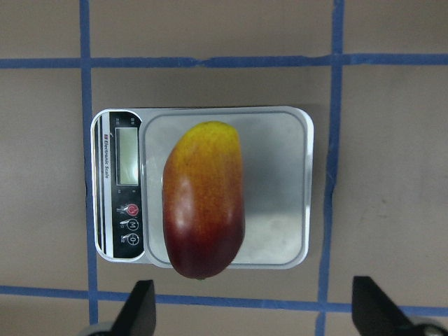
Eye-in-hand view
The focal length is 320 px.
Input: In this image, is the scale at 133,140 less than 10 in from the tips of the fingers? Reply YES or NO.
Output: YES
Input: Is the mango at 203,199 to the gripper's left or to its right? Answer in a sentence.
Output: For alignment with the mango at 203,199, the direction of travel is left.
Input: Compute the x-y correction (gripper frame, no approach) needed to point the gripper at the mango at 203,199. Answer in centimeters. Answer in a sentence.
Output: It's 2.9 cm left and 2.8 cm up in the gripper's frame.
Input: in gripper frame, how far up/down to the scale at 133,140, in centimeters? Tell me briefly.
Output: The gripper should go 6.8 cm up.
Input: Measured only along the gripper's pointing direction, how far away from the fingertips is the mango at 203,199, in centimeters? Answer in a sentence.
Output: Along the gripper's pointing direction, the mango at 203,199 lies ahead of the fingertips by 7.0 cm.
